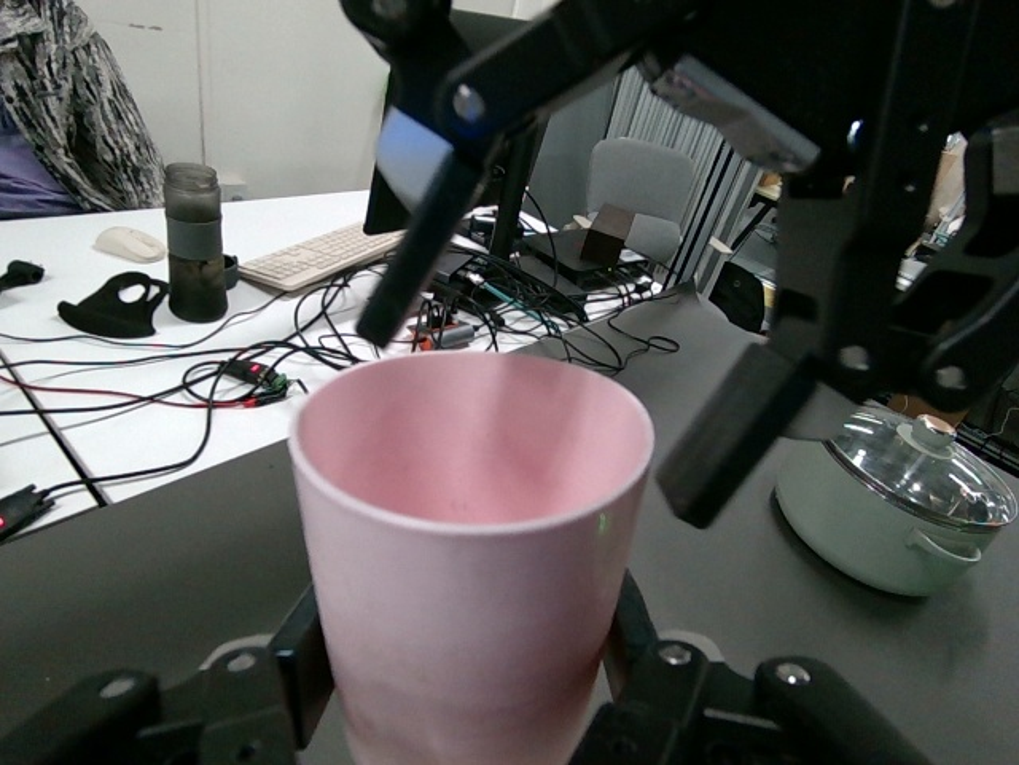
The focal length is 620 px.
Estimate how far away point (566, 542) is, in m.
0.10
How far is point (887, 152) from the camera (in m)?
0.12
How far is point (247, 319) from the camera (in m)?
0.93
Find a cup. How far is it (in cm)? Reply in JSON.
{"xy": [472, 482], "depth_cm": 17.2}
